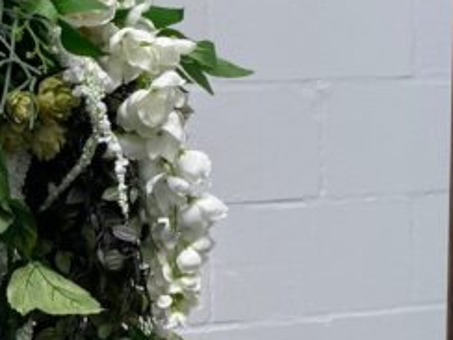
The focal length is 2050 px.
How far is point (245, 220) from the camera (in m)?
2.755
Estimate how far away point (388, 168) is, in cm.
283.9
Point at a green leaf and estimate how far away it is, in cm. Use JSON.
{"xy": [47, 292], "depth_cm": 169.4}
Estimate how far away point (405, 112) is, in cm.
283.9
